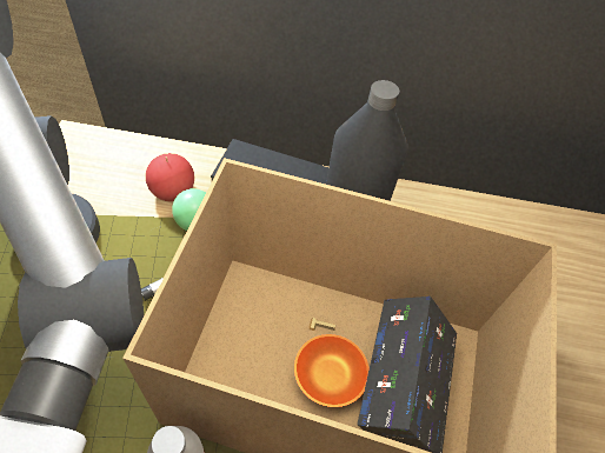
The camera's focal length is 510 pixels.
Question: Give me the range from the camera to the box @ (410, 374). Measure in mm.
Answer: Somewhere near 585mm.

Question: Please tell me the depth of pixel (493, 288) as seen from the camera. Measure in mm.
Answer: That's 652mm.

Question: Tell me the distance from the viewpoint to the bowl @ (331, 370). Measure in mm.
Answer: Depth: 684mm.

